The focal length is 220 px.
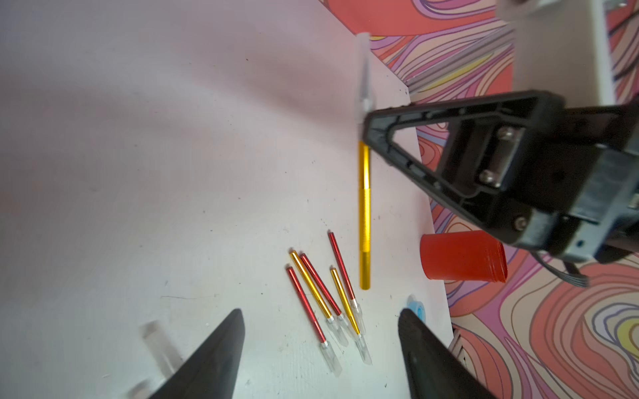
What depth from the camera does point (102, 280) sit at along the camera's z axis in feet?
0.475

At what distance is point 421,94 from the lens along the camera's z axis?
74.2 cm

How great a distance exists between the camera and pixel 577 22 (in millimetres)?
110

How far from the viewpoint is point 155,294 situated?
0.163 meters

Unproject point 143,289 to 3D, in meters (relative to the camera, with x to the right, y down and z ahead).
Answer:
(-0.126, 0.062, 0.159)

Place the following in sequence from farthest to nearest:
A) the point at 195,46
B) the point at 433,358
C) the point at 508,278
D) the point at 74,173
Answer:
1. the point at 508,278
2. the point at 195,46
3. the point at 74,173
4. the point at 433,358

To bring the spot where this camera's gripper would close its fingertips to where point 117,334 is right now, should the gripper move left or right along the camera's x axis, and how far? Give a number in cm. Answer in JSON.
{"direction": "left", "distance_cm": 13.2}

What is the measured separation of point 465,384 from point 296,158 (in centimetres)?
26.1

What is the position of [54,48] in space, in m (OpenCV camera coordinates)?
(-0.177, -0.092, 0.148)

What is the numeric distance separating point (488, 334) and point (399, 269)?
39.2 centimetres

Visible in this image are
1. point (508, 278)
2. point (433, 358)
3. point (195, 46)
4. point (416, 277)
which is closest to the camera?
point (433, 358)

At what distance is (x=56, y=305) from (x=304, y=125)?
0.275 m

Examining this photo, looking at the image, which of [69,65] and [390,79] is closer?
[69,65]

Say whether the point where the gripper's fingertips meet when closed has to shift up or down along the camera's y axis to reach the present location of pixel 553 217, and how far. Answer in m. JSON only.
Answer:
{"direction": "up", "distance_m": 0.041}

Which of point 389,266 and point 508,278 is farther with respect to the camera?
point 508,278

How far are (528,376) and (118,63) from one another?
916 mm

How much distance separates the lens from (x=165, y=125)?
0.188m

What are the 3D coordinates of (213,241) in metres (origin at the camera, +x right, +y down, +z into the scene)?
(-0.095, 0.038, 0.199)

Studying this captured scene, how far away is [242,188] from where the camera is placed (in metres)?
0.230

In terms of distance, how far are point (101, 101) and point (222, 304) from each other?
6.80 inches

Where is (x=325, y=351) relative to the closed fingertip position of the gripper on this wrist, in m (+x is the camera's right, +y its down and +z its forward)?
(0.007, 0.125, 0.174)

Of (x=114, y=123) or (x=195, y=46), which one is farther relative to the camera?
(x=195, y=46)

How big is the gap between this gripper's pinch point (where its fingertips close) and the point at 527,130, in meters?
0.135

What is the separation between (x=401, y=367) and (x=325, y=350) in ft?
0.671

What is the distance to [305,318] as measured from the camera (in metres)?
0.257

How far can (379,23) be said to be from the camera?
524mm

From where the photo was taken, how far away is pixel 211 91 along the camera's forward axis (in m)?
0.224
